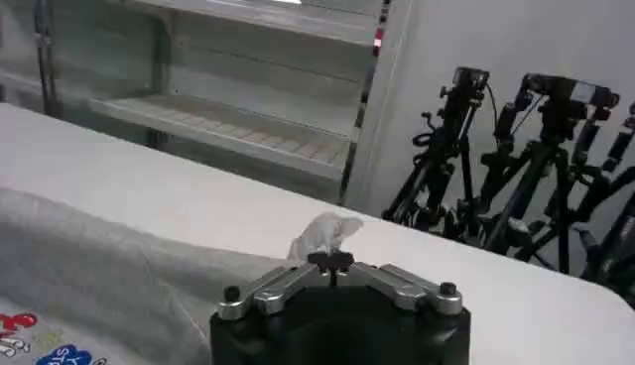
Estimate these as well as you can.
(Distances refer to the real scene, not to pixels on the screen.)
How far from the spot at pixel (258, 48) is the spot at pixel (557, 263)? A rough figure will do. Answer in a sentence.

A straight line from the spot at pixel (557, 263) to the spot at pixel (258, 48) would be 55 inches long.

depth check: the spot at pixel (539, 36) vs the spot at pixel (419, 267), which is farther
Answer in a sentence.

Ranking the spot at pixel (539, 36) and the spot at pixel (419, 267) by depth, the farther comes out as the spot at pixel (539, 36).

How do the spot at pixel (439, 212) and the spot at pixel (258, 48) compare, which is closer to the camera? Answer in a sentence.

Between the spot at pixel (439, 212) and the spot at pixel (258, 48), the one closer to the camera is the spot at pixel (439, 212).

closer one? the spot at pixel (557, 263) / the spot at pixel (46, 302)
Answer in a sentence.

Measured from the camera, the closer of the spot at pixel (557, 263) and the spot at pixel (46, 302) is the spot at pixel (46, 302).

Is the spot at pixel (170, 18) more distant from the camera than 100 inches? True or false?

False

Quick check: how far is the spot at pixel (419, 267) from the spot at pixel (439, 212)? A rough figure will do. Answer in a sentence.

The 3D distance between the spot at pixel (419, 267) and the spot at pixel (439, 212) comes to 22 inches.

